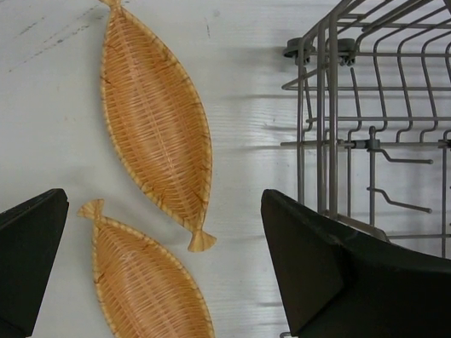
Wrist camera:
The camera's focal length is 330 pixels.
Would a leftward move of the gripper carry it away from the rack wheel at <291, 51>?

Yes.

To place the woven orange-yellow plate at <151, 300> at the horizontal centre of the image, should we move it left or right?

right

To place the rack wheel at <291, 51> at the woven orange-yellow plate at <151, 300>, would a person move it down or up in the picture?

down

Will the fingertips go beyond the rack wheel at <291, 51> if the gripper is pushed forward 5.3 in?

No.

